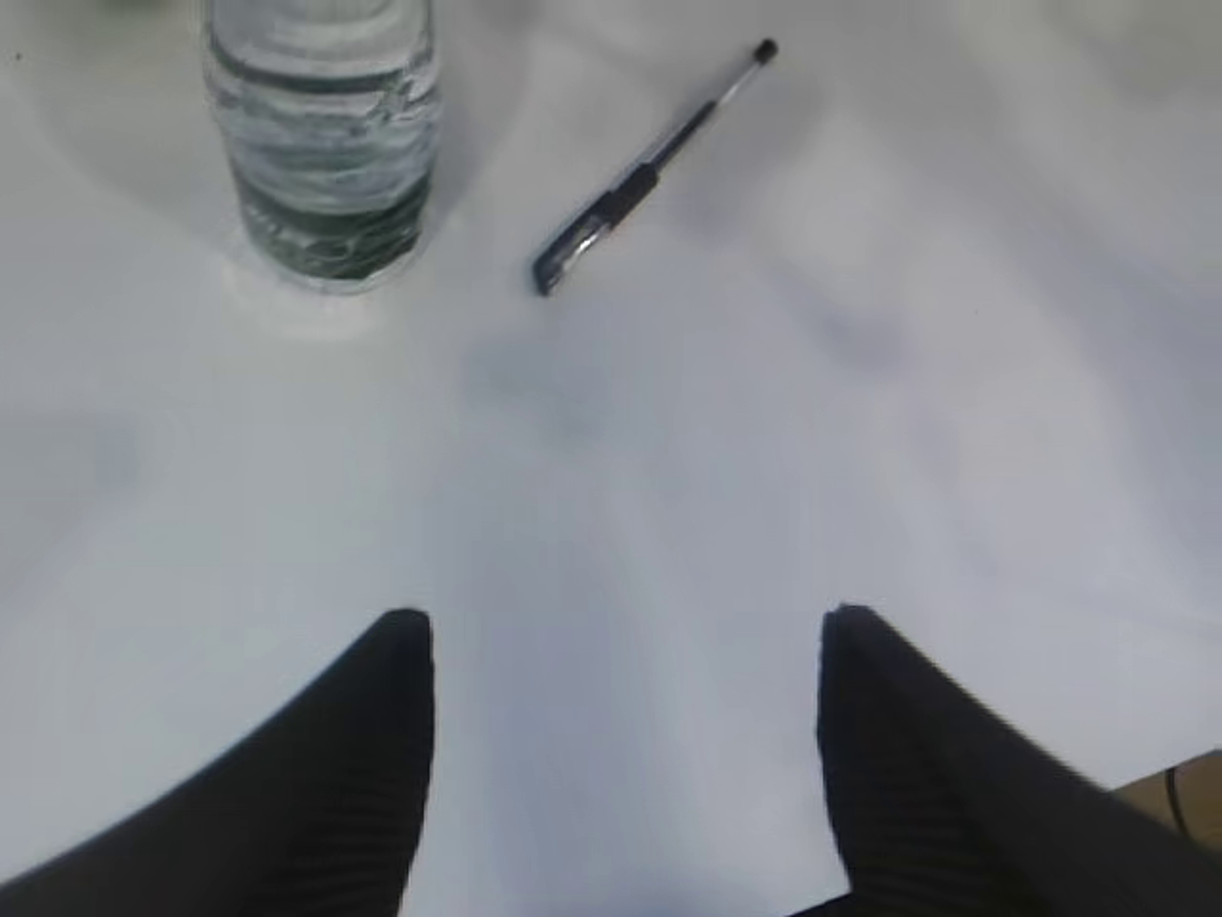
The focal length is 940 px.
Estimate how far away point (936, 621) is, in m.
0.38
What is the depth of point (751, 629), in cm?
35.9
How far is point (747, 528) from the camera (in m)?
0.37
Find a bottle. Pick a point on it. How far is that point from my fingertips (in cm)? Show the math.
Where the fingertips would meet: at (630, 674), depth ~ 12.0 cm
Bottle: at (319, 85), depth ~ 22.0 cm
Forward = object depth - fingertip depth = 22.0 - 12.0 = 10.0 cm
Right of the fingertips ~ -7.0 cm
Down from the fingertips ~ -11.1 cm
Straight-line distance = sqrt(forward**2 + right**2 + down**2) = sqrt(10.0**2 + (-7.0)**2 + (-11.1)**2) = 16.5 cm
